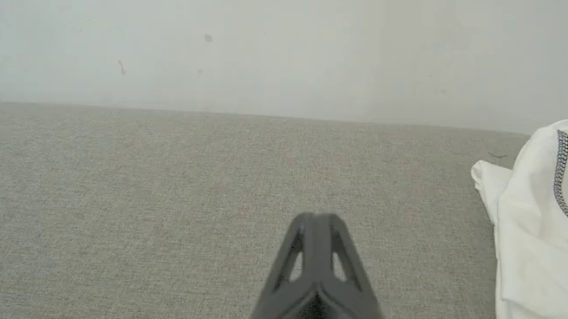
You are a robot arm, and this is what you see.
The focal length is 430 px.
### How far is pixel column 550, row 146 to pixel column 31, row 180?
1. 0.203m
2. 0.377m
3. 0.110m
2. 0.377m

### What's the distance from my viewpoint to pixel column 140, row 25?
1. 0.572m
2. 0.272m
1. 0.572m

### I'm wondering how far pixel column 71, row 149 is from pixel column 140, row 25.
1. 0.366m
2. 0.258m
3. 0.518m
2. 0.258m

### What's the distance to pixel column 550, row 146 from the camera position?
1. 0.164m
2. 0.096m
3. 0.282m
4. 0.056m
3. 0.282m

